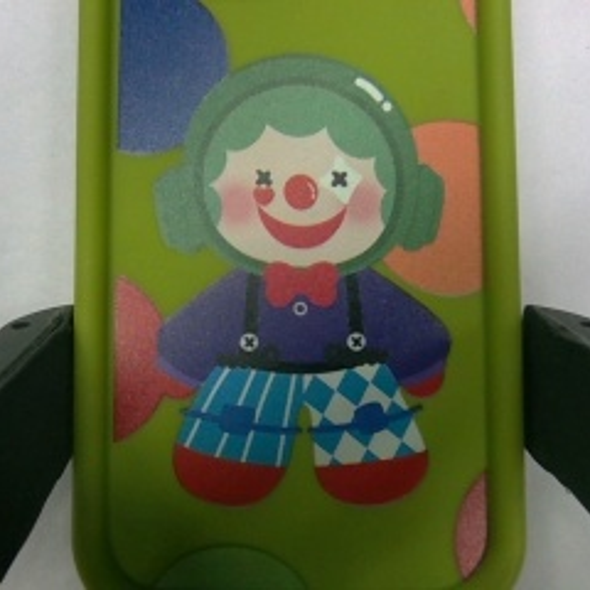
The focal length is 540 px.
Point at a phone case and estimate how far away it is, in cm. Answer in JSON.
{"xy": [301, 436], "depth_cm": 8.3}
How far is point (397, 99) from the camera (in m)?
0.09
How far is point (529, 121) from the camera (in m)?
0.11
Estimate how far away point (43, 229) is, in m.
0.10
